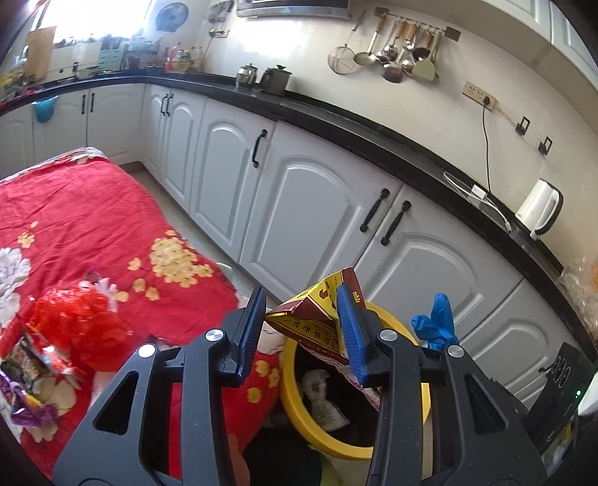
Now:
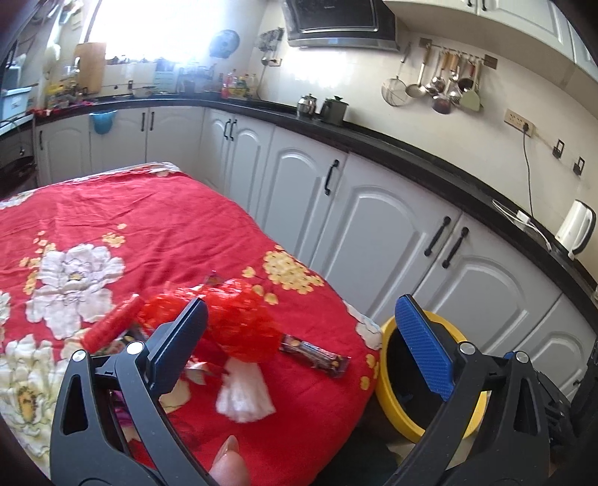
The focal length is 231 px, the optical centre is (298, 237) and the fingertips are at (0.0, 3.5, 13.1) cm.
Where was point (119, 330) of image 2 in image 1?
[18, 335]
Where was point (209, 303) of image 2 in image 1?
[58, 309]
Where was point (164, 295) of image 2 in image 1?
[43, 298]
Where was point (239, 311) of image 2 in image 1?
[77, 318]
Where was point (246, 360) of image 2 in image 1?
[97, 368]
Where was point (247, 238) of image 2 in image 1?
[140, 224]
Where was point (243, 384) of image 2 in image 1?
[102, 392]
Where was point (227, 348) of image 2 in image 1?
[83, 355]
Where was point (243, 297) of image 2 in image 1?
[82, 303]
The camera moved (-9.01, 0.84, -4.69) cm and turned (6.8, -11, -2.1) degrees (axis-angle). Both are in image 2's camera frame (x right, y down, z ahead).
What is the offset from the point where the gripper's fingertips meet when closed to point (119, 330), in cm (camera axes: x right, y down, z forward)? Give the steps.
Match in image 1: (18, 335)
Lens distortion: too large to triangulate
Estimated depth ≈ 15.6 cm
Right of the camera ≈ -17.1 cm
Down from the camera ≈ 8.8 cm
From the fingertips = (right, down, depth) - fingertips = (-17.1, 8.8, 15.6) - (0.0, 3.5, 13.1) = (-17.1, 5.3, 2.5) cm
Between the fingers? no
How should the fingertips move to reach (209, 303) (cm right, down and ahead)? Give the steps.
Match in image 1: (58, 309)
Lens distortion: too large to triangulate
Estimated depth ≈ 16.4 cm
Right of the camera ≈ -6.9 cm
Down from the camera ≈ 5.1 cm
From the fingertips = (right, down, depth) - fingertips = (-6.9, 5.1, 16.4) - (0.0, 3.5, 13.1) = (-6.9, 1.6, 3.3) cm
Between the fingers? no
